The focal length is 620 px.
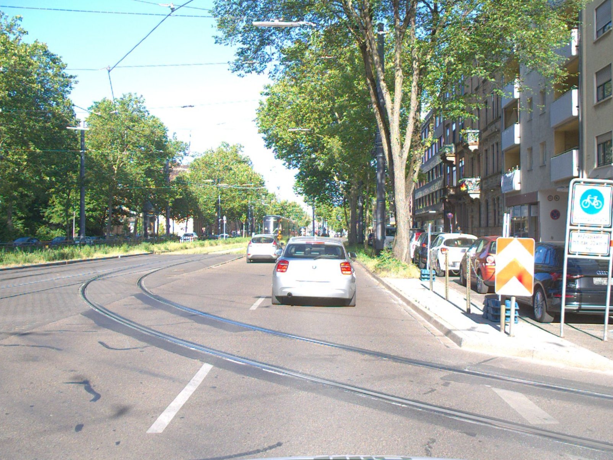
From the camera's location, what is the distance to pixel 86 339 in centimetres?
866

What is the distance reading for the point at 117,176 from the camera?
6931 centimetres

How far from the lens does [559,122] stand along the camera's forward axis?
31634 mm

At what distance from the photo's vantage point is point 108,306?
1215cm

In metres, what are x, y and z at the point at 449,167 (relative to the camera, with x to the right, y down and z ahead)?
(14.76, -6.11, 63.23)

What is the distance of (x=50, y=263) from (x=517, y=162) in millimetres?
29875

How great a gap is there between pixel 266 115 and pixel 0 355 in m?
45.9

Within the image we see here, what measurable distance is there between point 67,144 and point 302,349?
57092 mm

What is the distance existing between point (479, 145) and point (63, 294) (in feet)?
134

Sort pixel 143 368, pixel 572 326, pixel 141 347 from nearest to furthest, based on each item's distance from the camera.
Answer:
pixel 143 368
pixel 141 347
pixel 572 326

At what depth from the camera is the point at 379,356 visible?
751 centimetres

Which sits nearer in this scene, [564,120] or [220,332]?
[220,332]

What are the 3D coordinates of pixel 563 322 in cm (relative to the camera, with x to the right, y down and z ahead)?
(457, 157, 1086)

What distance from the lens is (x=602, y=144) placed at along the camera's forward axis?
2794cm

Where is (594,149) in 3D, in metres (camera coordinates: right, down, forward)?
(13.20, -3.53, 27.92)

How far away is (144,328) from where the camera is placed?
9.82 meters

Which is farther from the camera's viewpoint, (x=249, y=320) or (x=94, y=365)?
(x=249, y=320)

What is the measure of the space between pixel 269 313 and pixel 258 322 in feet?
3.71

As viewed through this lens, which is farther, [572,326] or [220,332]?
[572,326]

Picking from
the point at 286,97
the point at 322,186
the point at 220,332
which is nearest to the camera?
the point at 220,332

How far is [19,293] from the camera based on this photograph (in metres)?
15.2

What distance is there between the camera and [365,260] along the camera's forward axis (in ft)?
100

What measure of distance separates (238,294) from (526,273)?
301 inches
